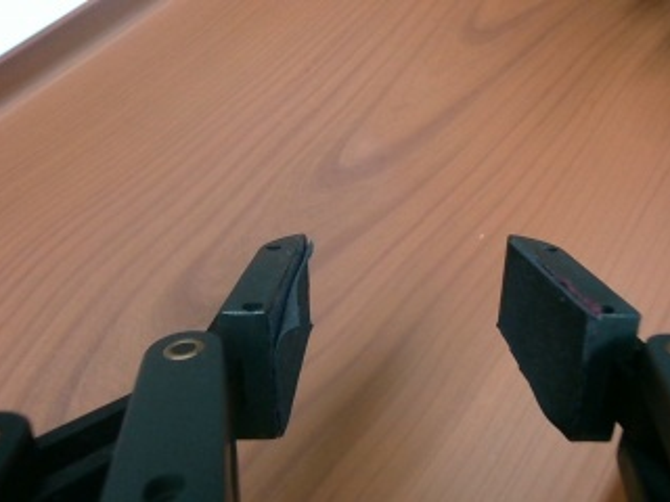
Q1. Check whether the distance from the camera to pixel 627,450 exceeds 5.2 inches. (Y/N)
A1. N

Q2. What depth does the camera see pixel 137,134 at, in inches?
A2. 7.1 inches

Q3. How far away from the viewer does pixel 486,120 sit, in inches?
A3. 7.4 inches

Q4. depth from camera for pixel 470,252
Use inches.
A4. 6.5 inches

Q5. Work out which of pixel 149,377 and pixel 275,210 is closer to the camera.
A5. Pixel 149,377

